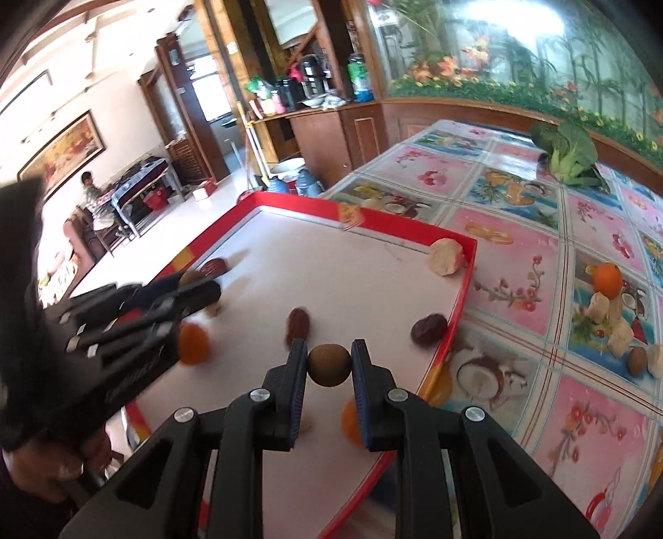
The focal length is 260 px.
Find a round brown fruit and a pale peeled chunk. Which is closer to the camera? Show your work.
Round brown fruit: pixel (330, 362), depth ≈ 10.8 cm
Pale peeled chunk: pixel (445, 259), depth ≈ 18.3 cm
Comparison: 10.8 < 18.3
Closer: round brown fruit
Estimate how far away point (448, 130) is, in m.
0.447
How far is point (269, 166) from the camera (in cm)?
192.3
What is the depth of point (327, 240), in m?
0.245
